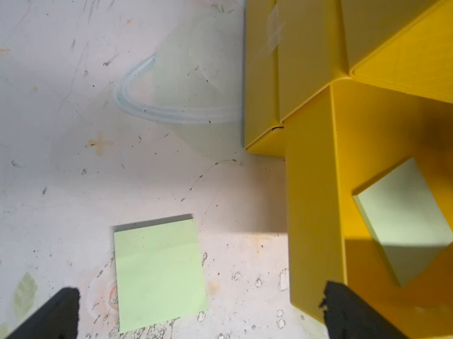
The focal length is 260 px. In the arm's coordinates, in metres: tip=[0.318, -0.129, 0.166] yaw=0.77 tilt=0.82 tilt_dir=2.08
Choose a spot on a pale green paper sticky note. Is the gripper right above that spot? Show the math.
Pale green paper sticky note: at (160, 277)
Spot straight below the gripper: (157, 255)
Error right in the picture: about 0.004 m
Error up in the picture: about -0.018 m
Picture right, in the arm's axes = (cos(yaw), sin(yaw)) = (cos(0.77), sin(0.77)) = (0.718, 0.696)
Picture up, in the arm's axes = (-sin(yaw), cos(yaw)) = (-0.696, 0.718)
Move = error right * picture right + error up * picture up = 0.004 * (0.718, 0.696) + (-0.018) * (-0.696, 0.718) = (0.015, -0.010) m
Target = tip + move = (0.318, -0.129) + (0.015, -0.010) = (0.333, -0.139) m
Length of the move = sqrt(0.015^2 + (-0.010)^2) = 0.018 m
Lined up (within 0.02 m)? 0.018 < 0.02, so yes
